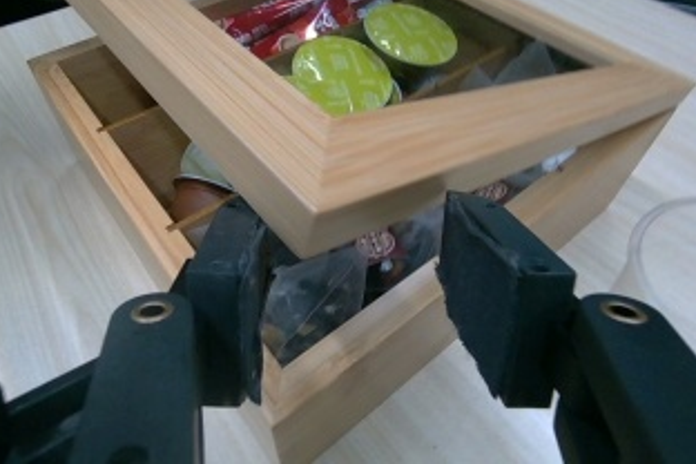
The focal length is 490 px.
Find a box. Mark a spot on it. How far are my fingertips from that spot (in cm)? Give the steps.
Where the fingertips would meet: at (352, 224), depth ≈ 11.2 cm
Box: at (210, 90), depth ≈ 11.0 cm
Ahead = object depth − fingertip depth = 11.0 − 11.2 = -0.2 cm
Right of the fingertips ≈ -3.2 cm
Down from the fingertips ≈ -3.0 cm
Straight-line distance = √(ahead² + right² + down²) = √((-0.2)² + (-3.2)² + (-3.0)²) = 4.4 cm
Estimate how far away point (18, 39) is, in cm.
40.3
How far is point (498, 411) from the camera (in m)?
0.206
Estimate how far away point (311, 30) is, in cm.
26.8
